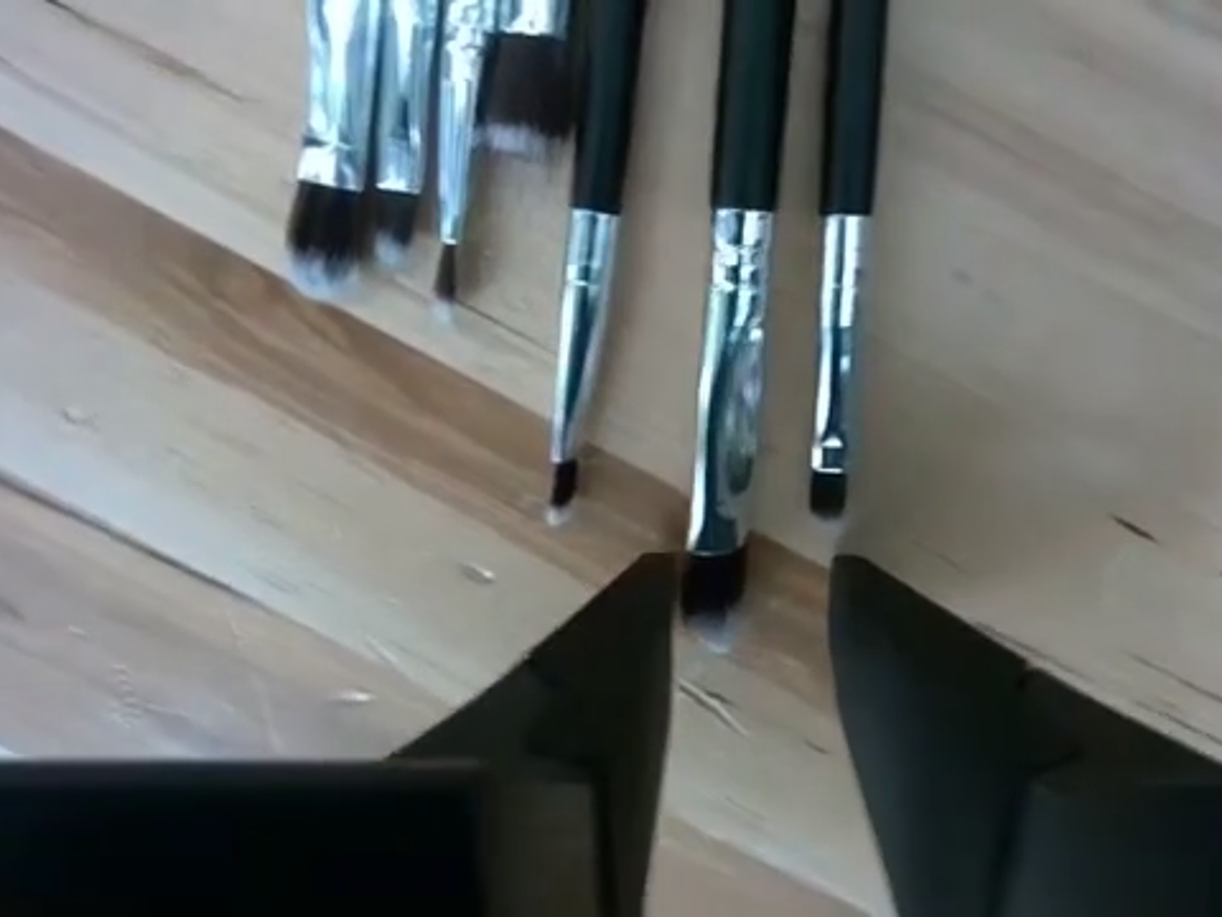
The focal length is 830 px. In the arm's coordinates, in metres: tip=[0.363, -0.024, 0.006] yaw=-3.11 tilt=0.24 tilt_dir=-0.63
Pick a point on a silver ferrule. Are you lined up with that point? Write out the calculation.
Silver ferrule: at (739, 278)
Where the gripper would land: (761, 610)
Gap right in the picture ≈ -0.002 m
Gap up in the picture ≈ 0.043 m
Picture right, in the arm's axes = (cos(yaw), sin(yaw)) = (cos(-3.11), sin(-3.11)) = (-1.000, -0.032)
Picture up, in the arm's axes = (-sin(yaw), cos(yaw)) = (0.032, -1.000)
Move = gap right × picture right + gap up × picture up = -0.002 × (-1.000, -0.032) + 0.043 × (0.032, -1.000) = (0.003, -0.043) m
New position = tip + move = (0.363, -0.024) + (0.003, -0.043) = (0.366, -0.067) m
Length of the move = √(0.003² + (-0.043)²) = 0.043 m
Lined up (within 0.02 m)? 0.043 ≥ 0.02, so no
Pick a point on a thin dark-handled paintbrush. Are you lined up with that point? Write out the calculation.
Thin dark-handled paintbrush: at (757, 54)
Where the gripper would land: (761, 610)
Gap right in the picture ≈ 0.000 m
Gap up in the picture ≈ 0.067 m
Picture right, in the arm's axes = (cos(yaw), sin(yaw)) = (cos(-3.11), sin(-3.11)) = (-1.000, -0.032)
Picture up, in the arm's axes = (-sin(yaw), cos(yaw)) = (0.032, -1.000)
Move = gap right × picture right + gap up × picture up = 0.000 × (-1.000, -0.032) + 0.067 × (0.032, -1.000) = (0.002, -0.067) m
New position = tip + move = (0.363, -0.024) + (0.002, -0.067) = (0.365, -0.091) m
Length of the move = √(0.002² + (-0.067)²) = 0.067 m
Lined up (within 0.02 m)? 0.067 ≥ 0.02, so no
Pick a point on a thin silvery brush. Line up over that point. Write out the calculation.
Thin silvery brush: at (342, 255)
Where the gripper would land: (761, 610)
Gap right in the picture ≈ -0.050 m
Gap up in the picture ≈ 0.047 m
Picture right, in the arm's axes = (cos(yaw), sin(yaw)) = (cos(-3.11), sin(-3.11)) = (-1.000, -0.032)
Picture up, in the arm's axes = (-sin(yaw), cos(yaw)) = (0.032, -1.000)
Move = gap right × picture right + gap up × picture up = -0.050 × (-1.000, -0.032) + 0.047 × (0.032, -1.000) = (0.052, -0.045) m
New position = tip + move = (0.363, -0.024) + (0.052, -0.045) = (0.415, -0.069) m
Length of the move = √(0.052² + (-0.045)²) = 0.069 m
Lined up to begin with (within 0.02 m)? 0.069 ≥ 0.02, so no
